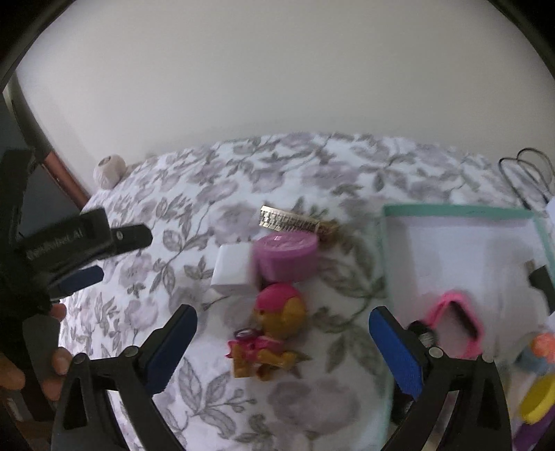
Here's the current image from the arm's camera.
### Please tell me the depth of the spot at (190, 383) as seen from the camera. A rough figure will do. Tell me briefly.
The spot at (190, 383) sits about 15 cm away.

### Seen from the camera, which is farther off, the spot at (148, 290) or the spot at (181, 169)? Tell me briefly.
The spot at (181, 169) lies farther out.

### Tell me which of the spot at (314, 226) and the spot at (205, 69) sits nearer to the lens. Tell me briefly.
The spot at (314, 226), I think.

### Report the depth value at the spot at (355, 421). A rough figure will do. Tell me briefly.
Roughly 11 cm from the viewpoint.

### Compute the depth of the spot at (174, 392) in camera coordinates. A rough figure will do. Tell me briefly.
Roughly 15 cm.

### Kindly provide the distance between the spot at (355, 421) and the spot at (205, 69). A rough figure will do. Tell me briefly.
My estimate is 54 cm.

